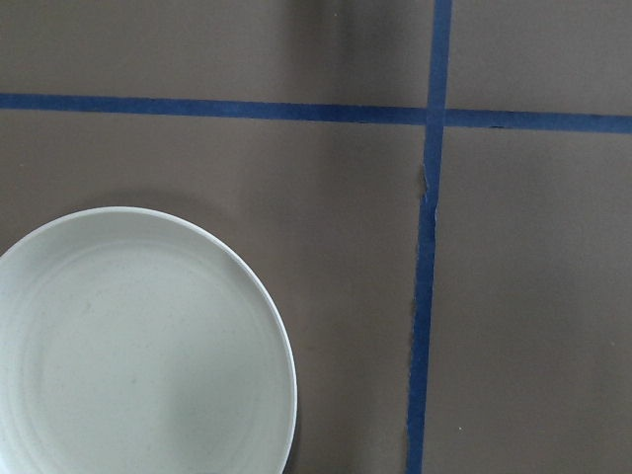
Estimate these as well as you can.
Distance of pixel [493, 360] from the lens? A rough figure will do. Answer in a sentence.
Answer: Along the camera's viewing axis, pixel [493, 360] is 0.26 metres out.
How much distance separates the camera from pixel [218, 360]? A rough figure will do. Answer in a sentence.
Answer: The scene depth at pixel [218, 360] is 0.27 metres.
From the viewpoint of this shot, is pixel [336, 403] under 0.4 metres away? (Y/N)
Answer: Y.
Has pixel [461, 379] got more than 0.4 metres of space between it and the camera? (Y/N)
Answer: N.
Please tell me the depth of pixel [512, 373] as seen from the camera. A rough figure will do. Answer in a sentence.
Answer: Relative to the camera, pixel [512, 373] sits at a depth of 0.26 metres.
